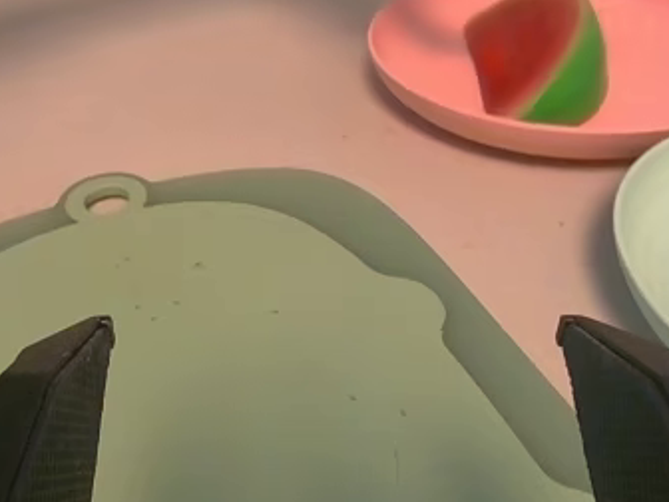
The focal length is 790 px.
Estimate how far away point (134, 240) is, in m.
0.300
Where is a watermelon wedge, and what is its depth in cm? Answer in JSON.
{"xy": [540, 52], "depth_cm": 36.7}
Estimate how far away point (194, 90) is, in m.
0.408
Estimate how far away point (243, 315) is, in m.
0.263
